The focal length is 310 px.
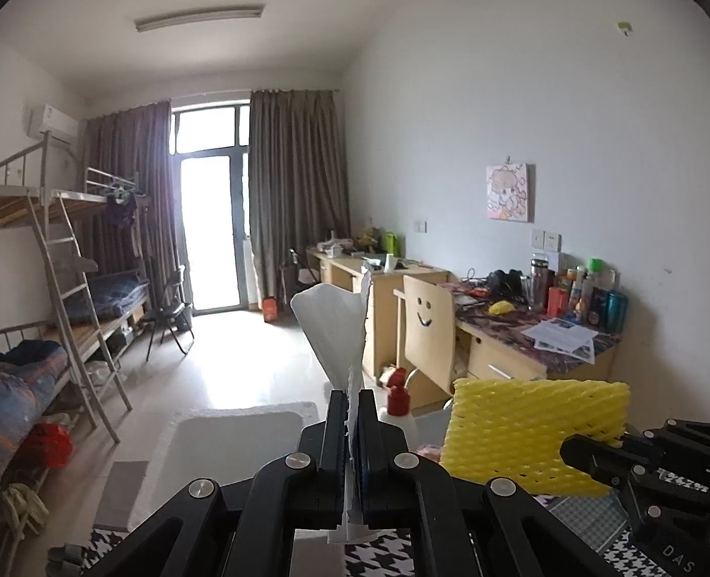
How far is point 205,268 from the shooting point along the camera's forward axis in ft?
11.25

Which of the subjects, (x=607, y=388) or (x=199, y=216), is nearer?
(x=607, y=388)

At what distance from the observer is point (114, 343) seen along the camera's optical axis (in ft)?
7.14

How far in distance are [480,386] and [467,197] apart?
1.78 m

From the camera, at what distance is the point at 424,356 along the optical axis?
1293mm

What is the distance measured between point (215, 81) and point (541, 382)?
4099 mm

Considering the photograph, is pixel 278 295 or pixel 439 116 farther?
pixel 278 295

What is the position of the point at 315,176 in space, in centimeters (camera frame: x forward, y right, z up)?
(352.7, -46.0, 133.5)

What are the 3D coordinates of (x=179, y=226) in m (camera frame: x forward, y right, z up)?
(3.156, -2.001, 0.761)

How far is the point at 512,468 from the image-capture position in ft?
0.44

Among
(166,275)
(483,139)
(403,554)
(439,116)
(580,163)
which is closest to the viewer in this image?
(403,554)

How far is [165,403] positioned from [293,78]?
3682mm

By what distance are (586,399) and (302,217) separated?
3.63m

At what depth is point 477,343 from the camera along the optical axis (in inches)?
39.11

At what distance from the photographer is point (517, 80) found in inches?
45.88

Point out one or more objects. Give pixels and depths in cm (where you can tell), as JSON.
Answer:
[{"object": "red-capped pump bottle", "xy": [399, 402], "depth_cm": 32.2}, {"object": "metal bunk bed", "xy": [55, 281]}, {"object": "smiley-face chair", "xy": [429, 331], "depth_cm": 122.1}, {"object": "thin white foam sheet", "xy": [335, 331], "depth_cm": 13.1}]

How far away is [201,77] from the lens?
277.0 centimetres

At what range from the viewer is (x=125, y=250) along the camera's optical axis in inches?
112.01
